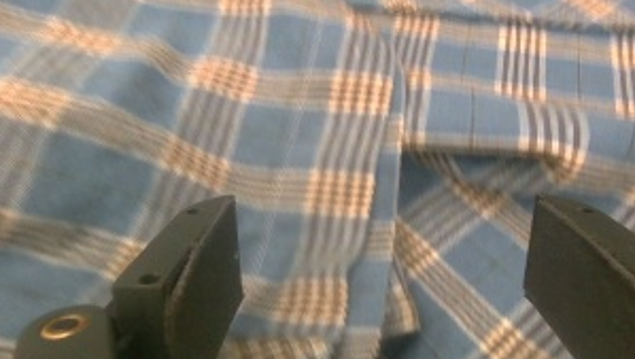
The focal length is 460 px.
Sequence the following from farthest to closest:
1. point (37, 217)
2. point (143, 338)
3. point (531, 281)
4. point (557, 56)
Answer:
point (557, 56) → point (37, 217) → point (531, 281) → point (143, 338)

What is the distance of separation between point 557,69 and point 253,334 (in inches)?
6.13

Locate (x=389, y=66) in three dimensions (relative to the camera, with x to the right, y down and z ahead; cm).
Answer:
(2.4, -3.7, 15.3)

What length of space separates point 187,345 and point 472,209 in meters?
0.102

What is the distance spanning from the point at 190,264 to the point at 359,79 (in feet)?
0.299

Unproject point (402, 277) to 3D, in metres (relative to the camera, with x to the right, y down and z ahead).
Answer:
(0.025, 0.029, 0.132)

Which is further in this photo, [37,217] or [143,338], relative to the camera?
[37,217]

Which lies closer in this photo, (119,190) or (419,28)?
(119,190)

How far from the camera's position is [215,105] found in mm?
146

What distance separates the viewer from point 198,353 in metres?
0.078

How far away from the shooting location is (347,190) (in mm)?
133

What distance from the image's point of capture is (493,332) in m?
0.121

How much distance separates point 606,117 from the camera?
13.3 centimetres

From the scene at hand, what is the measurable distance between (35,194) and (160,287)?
73 millimetres

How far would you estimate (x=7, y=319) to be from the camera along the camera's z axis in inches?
4.44

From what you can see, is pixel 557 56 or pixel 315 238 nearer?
pixel 315 238

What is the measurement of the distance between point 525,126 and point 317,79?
6.4cm

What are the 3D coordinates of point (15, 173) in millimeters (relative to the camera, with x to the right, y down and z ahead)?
(-76, -1, 119)

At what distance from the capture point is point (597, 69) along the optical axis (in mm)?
179

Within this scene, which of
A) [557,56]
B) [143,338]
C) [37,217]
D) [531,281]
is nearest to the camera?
[143,338]

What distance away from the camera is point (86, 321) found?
0.066m

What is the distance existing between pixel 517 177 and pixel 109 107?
12.2cm

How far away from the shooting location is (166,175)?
13.6 centimetres
